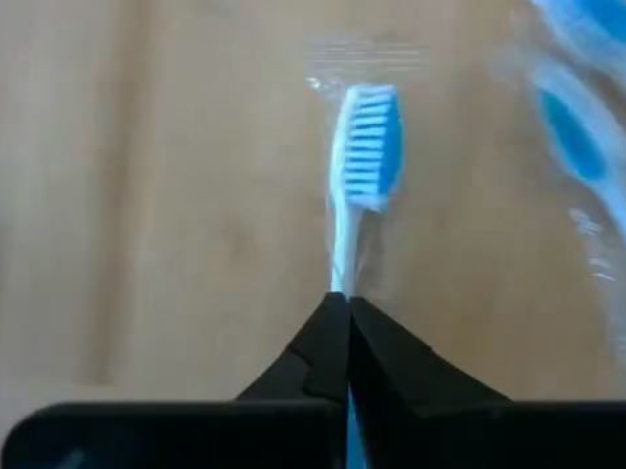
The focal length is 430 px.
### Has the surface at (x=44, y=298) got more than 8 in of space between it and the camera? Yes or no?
no

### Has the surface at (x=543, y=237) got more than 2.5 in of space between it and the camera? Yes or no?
yes

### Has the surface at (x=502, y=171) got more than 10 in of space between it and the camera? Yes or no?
no

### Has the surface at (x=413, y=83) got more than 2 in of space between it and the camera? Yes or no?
yes

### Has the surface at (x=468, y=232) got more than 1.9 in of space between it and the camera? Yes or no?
yes

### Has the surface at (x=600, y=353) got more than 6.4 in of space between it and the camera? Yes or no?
no

